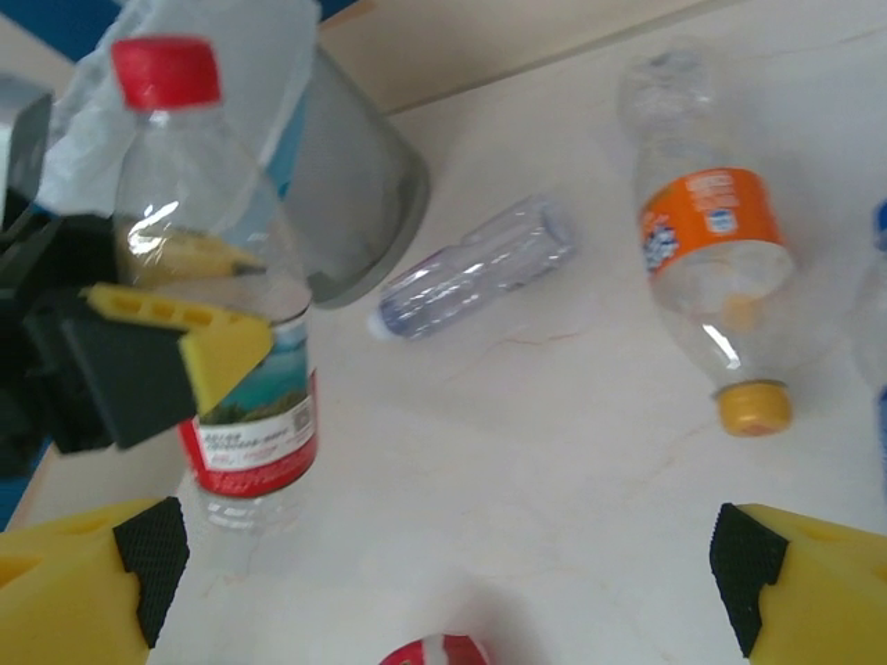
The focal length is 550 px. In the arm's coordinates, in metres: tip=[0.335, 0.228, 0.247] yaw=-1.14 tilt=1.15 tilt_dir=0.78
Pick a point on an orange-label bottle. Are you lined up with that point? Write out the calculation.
Orange-label bottle: at (707, 208)
Spot straight below the gripper: (758, 619)
Offset right in the image ≈ 0.042 m (as if seen from straight overhead; perspective puts the point's pixel left of the landing spot)
Offset up in the image ≈ 0.180 m
Image right, in the arm's axes = (cos(yaw), sin(yaw)) = (cos(-1.14), sin(-1.14)) = (0.418, -0.909)
Image up, in the arm's axes = (-sin(yaw), cos(yaw)) = (0.909, 0.418)
Move = offset right × image right + offset up × image up = 0.042 × (0.418, -0.909) + 0.180 × (0.909, 0.418) = (0.181, 0.037) m
Target = tip + move = (0.335, 0.228) + (0.181, 0.037) = (0.516, 0.265) m
Distance to move = √(0.181² + 0.037²) = 0.185 m
Lined up (within 0.02 m)? 0.185 ≥ 0.02, so no
